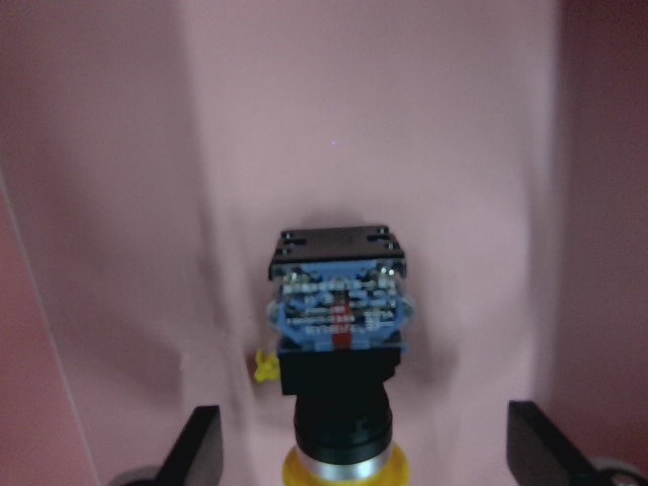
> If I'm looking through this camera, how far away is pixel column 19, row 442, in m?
~0.135 meters
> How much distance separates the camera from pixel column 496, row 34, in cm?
~12.3 centimeters
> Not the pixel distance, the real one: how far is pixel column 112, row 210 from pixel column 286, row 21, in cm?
~7.1 centimeters
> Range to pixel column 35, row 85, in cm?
~12.2 centimeters
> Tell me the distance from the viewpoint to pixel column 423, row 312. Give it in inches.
~5.9 inches
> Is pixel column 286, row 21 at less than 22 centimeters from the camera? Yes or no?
yes
